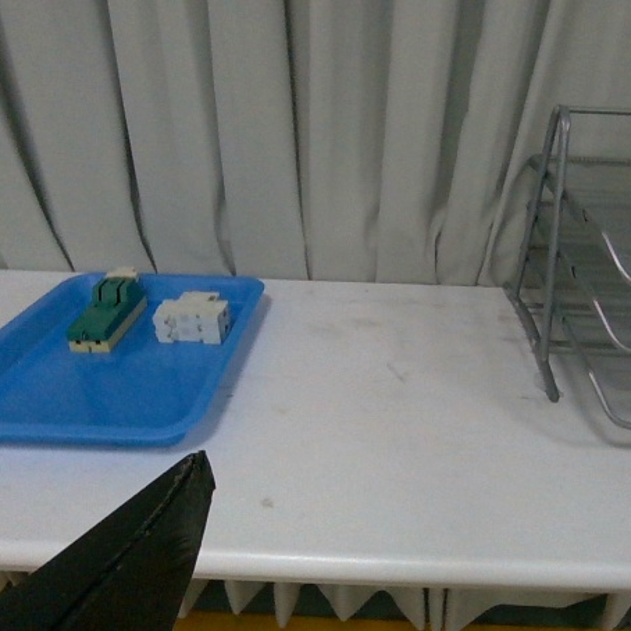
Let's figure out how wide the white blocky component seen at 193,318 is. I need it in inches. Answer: I'd estimate 3.3 in.
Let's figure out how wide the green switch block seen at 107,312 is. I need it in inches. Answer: I'd estimate 2.2 in.
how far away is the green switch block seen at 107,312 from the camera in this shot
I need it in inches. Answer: I'd estimate 25.1 in.
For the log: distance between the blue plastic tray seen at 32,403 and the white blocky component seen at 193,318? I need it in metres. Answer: It's about 0.179 m.
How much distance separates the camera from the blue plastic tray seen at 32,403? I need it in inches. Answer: Around 21.2 in.
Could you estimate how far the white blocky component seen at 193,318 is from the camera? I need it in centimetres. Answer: That's 62.8 cm.
